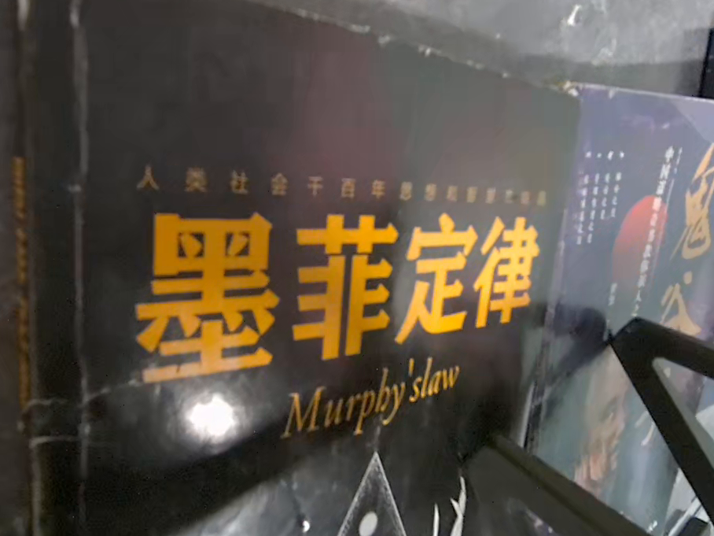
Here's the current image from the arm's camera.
From the lens, pixel (191, 86) is about 8.7 centimetres away.
Between pixel (537, 249) and pixel (305, 338), the distance is 9.0 centimetres.
The actual distance between pixel (54, 365) and pixel (450, 445) is close to 11.7 centimetres.
